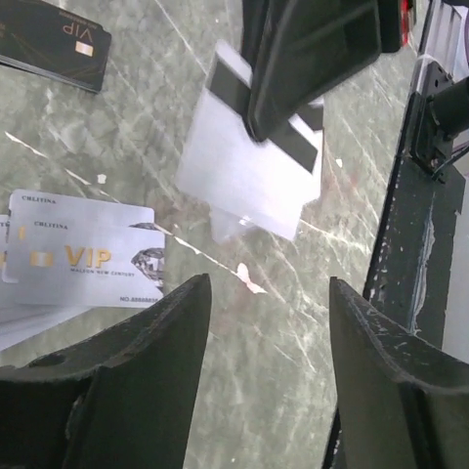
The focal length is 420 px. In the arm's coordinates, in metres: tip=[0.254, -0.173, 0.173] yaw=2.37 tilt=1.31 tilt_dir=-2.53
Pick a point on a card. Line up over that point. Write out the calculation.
Card: pixel (96, 263)
Where the gripper would land: (132, 334)
Gap right in the image ≈ -0.033 m
Gap up in the image ≈ 0.041 m
Image right, in the arm's axes = (cos(yaw), sin(yaw)) = (cos(2.37), sin(2.37)) = (-0.717, 0.697)
Image up, in the arm's axes = (-sin(yaw), cos(yaw)) = (-0.697, -0.717)
Move = gap right * image right + gap up * image up = -0.033 * (-0.717, 0.697) + 0.041 * (-0.697, -0.717) = (-0.005, -0.052) m
Target = tip + move = (0.254, -0.173) + (-0.005, -0.052) = (0.249, -0.225) m
Length of the move = sqrt((-0.005)^2 + (-0.052)^2) = 0.052 m
Lined up before moving (within 0.02 m)? 0.052 >= 0.02, so no
